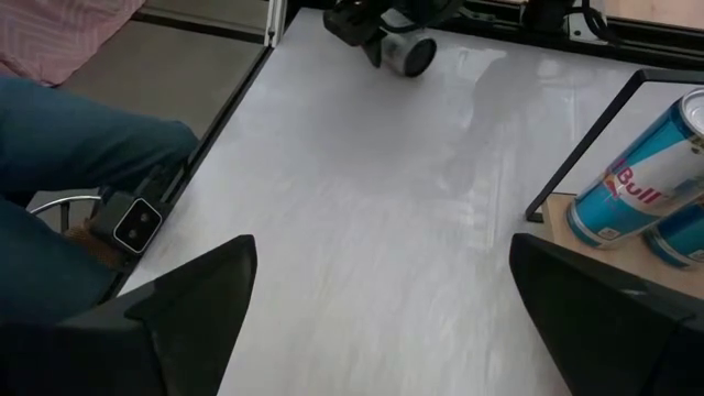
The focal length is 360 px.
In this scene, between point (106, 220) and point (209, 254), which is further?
point (106, 220)

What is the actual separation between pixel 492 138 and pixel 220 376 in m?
0.414

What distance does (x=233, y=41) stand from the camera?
1741mm

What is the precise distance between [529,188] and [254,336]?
1.045ft

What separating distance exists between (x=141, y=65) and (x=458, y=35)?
1.647m

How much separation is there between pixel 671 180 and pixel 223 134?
1.371 feet

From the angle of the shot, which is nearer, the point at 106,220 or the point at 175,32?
the point at 106,220

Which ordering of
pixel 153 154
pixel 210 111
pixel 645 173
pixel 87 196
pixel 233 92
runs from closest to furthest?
pixel 645 173
pixel 233 92
pixel 153 154
pixel 87 196
pixel 210 111

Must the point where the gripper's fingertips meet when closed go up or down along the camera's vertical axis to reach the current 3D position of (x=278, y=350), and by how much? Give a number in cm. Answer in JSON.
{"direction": "down", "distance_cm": 11.2}

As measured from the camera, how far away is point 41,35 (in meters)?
1.564

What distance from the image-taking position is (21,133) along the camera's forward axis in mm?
553

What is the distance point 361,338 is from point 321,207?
0.138 meters

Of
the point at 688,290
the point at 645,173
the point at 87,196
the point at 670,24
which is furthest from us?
the point at 87,196

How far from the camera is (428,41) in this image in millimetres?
448

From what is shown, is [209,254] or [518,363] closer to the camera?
[209,254]

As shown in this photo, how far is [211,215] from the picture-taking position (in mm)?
377

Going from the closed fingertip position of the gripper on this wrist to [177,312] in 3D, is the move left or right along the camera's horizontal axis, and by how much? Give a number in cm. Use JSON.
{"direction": "left", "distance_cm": 4.2}

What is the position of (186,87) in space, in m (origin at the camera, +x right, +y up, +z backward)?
(-0.715, 0.489, -1.572)

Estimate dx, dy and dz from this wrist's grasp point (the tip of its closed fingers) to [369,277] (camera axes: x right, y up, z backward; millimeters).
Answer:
(9, -57, -231)

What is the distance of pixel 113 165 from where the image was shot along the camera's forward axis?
62.7 cm

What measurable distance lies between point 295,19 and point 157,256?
40.8 cm

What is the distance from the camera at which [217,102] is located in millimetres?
1516

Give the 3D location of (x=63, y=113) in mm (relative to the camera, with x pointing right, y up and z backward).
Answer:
(-475, 141, -590)

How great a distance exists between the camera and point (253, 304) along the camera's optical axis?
0.329 metres

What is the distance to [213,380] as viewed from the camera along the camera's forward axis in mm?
81

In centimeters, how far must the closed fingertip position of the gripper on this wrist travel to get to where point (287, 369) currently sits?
23.6

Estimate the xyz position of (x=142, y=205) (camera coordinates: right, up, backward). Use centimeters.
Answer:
(-19.2, -0.6, -33.2)
